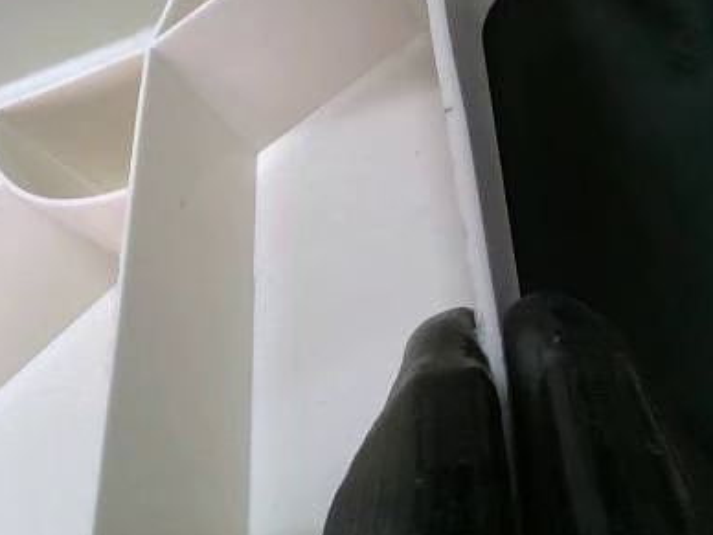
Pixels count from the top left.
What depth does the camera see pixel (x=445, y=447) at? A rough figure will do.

6 centimetres

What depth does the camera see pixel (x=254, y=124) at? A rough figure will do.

17 centimetres

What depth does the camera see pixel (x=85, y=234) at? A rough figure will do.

17 centimetres

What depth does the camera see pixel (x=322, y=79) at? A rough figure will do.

17 centimetres

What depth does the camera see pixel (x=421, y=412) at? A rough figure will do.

7 centimetres

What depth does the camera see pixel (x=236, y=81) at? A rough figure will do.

16 centimetres

